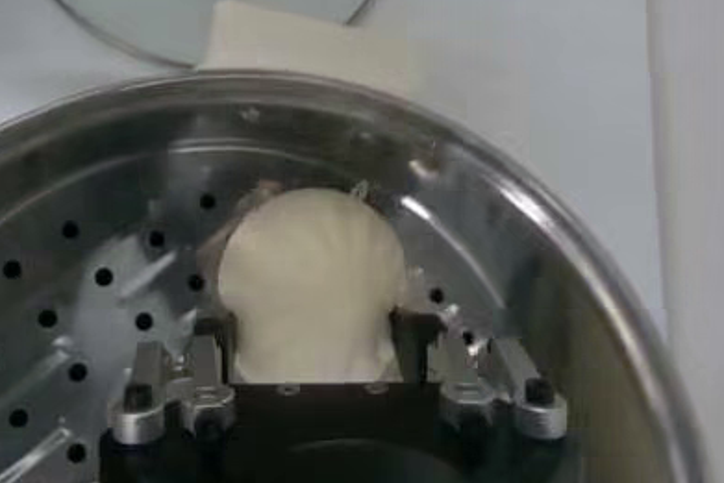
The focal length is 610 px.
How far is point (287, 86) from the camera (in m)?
0.215
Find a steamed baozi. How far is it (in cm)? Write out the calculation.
Pixel: (310, 278)
Endpoints: (217, 284), (410, 284)
Apparent size = 410 - 217 = 193 px
True size ~ 7.6 cm
Depth = focal length * true size / apparent size = 610 * 7.6 / 193 = 24.0 cm
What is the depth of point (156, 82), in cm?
21.7
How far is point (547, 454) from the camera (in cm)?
14.1
